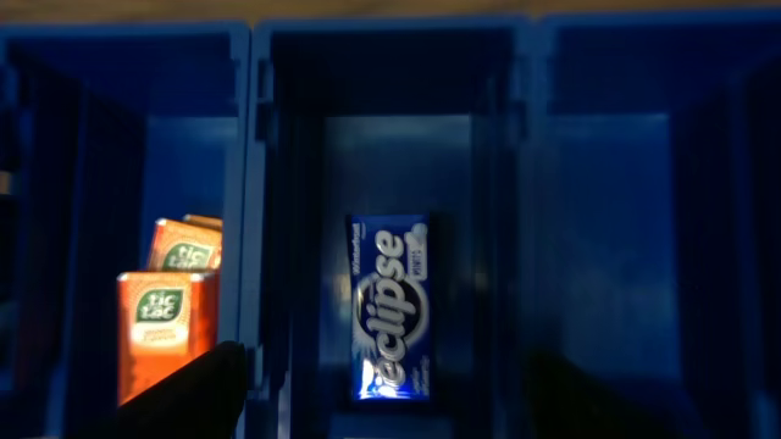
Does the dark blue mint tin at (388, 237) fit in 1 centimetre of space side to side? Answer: no
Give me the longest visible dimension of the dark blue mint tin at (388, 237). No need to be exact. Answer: approximately 7 centimetres
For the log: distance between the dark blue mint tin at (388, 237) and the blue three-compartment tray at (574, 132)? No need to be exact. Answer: approximately 12 centimetres
